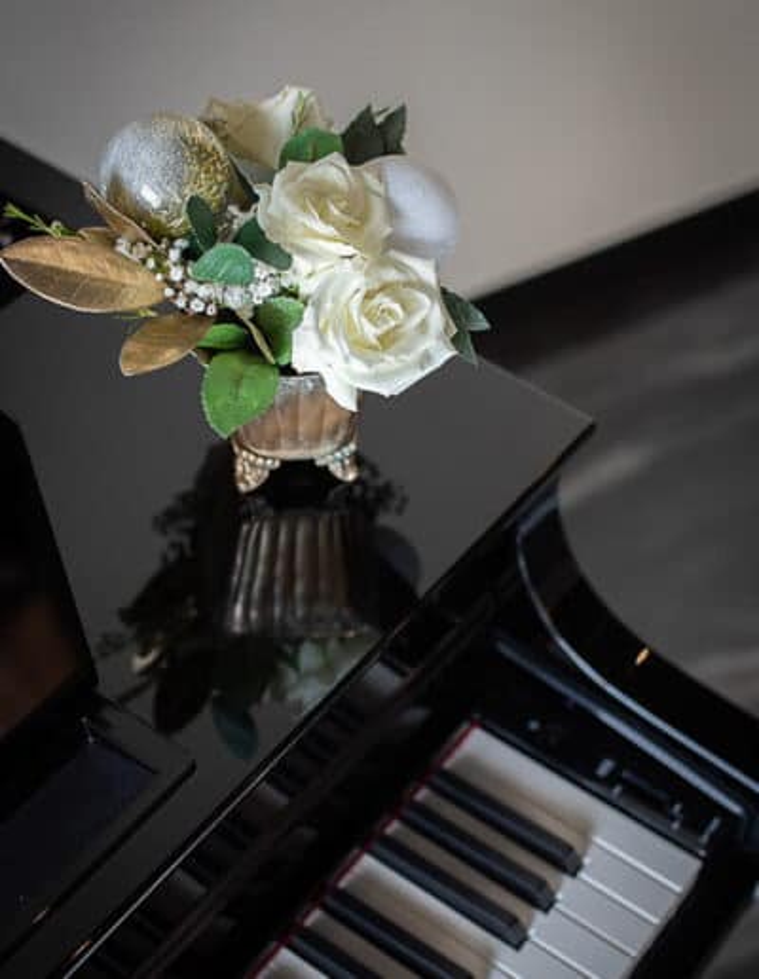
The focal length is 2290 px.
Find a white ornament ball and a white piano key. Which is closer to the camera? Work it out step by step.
White ornament ball: at (418, 207), depth: about 109.6 cm
White piano key: at (604, 866), depth: about 125.6 cm
Comparison: 109.6 < 125.6
Closer to the camera: white ornament ball
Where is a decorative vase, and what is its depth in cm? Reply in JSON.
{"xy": [296, 433], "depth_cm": 118.1}
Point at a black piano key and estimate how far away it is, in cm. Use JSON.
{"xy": [450, 890], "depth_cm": 122.8}
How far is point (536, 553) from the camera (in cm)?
127.9
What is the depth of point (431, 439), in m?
1.256
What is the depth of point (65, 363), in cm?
126.1
